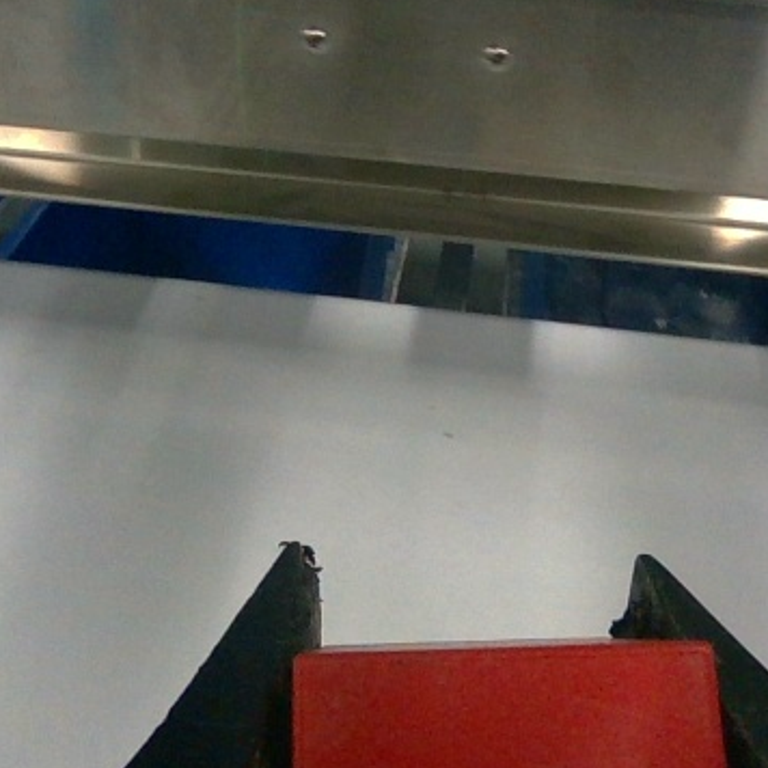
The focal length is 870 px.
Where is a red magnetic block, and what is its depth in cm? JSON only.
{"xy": [544, 762], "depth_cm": 6.5}
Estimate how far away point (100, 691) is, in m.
0.31
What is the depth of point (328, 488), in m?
0.36
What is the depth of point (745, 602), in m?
0.33
